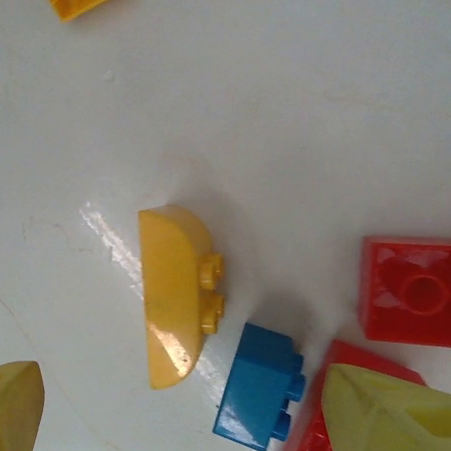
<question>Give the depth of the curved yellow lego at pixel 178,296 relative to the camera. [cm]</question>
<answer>Maybe 13.1 cm.</answer>
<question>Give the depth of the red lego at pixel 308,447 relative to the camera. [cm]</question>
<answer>Maybe 13.8 cm.</answer>
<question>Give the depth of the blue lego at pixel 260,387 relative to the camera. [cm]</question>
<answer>Maybe 13.0 cm.</answer>
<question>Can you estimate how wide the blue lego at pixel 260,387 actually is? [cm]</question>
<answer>Best guess: 2.4 cm.</answer>
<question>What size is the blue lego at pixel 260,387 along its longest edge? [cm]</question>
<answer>I'd guess 4.2 cm.</answer>
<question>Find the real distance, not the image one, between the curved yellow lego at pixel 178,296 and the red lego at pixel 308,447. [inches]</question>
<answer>About 2.8 in apart.</answer>
